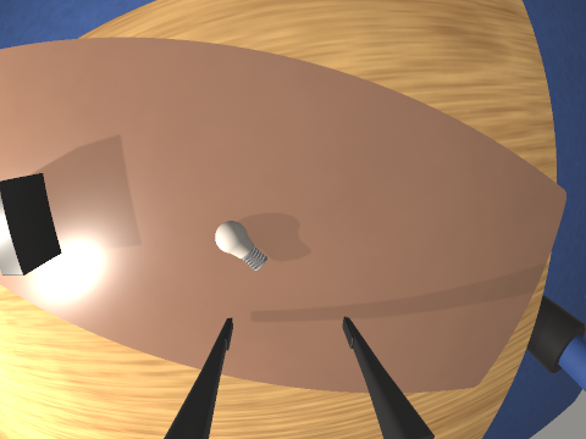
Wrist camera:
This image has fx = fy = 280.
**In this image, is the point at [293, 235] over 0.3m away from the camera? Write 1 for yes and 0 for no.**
0

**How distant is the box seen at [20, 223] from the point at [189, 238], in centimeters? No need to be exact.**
13cm

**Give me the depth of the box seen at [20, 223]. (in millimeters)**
120mm

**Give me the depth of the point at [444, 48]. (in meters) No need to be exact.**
0.15m

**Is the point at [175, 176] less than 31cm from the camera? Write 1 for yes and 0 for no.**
1

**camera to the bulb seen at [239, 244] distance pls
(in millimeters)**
154mm

